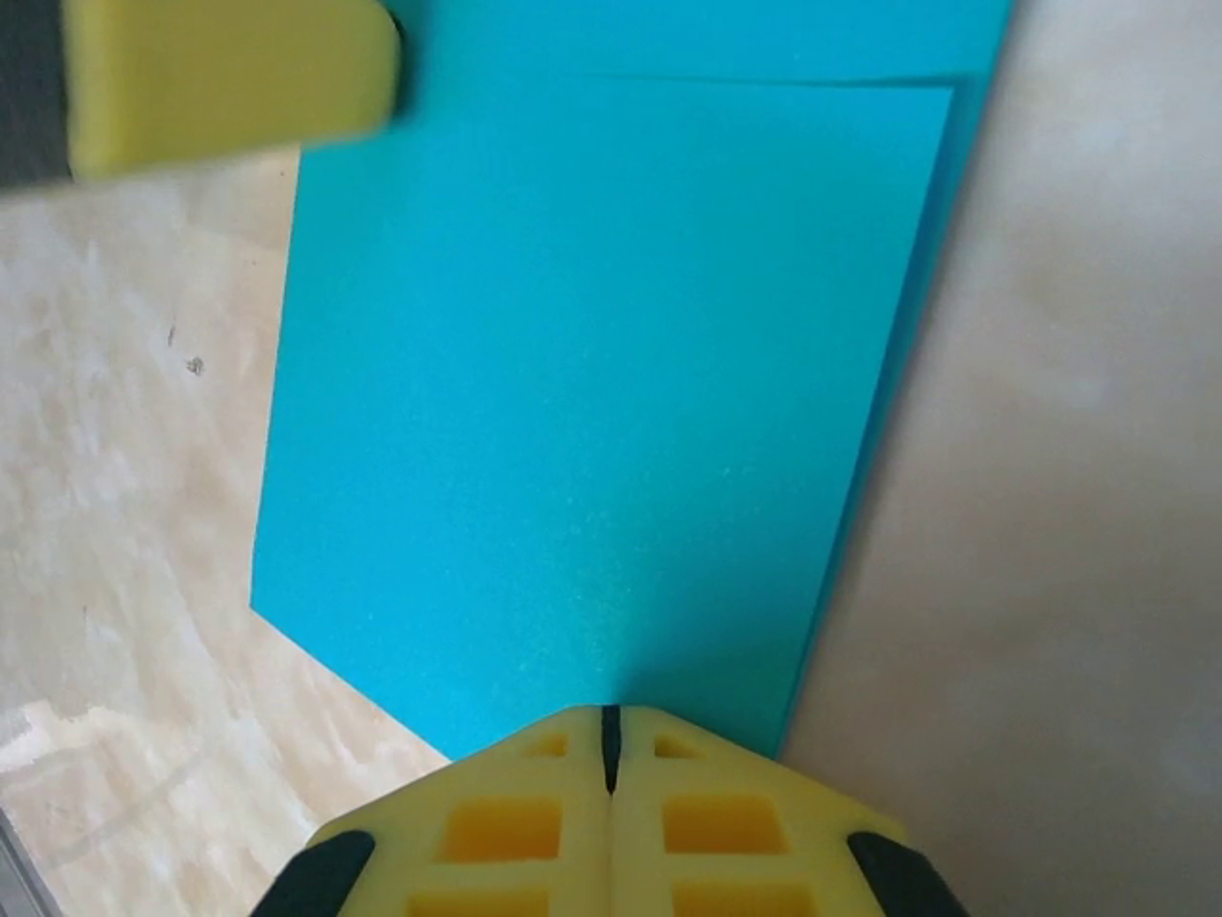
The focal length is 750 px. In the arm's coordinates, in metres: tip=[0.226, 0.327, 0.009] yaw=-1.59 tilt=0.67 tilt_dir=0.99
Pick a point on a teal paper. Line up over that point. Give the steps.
Teal paper: pixel (600, 306)
Where the gripper would land: (628, 741)
Gap right in the picture ~ -0.003 m
Gap up in the picture ~ 0.055 m
Picture right, in the arm's axes = (cos(yaw), sin(yaw)) = (cos(-1.59), sin(-1.59)) = (-0.019, -1.000)
Picture up, in the arm's axes = (-sin(yaw), cos(yaw)) = (1.000, -0.019)
Move = gap right * picture right + gap up * picture up = -0.003 * (-0.019, -1.000) + 0.055 * (1.000, -0.019) = (0.055, 0.002) m
Target = tip + move = (0.226, 0.327) + (0.055, 0.002) = (0.281, 0.329) m
Length of the move = sqrt(0.055**2 + 0.002**2) = 0.055 m
Lined up already (within 0.02 m)? 0.055 >= 0.02, so no
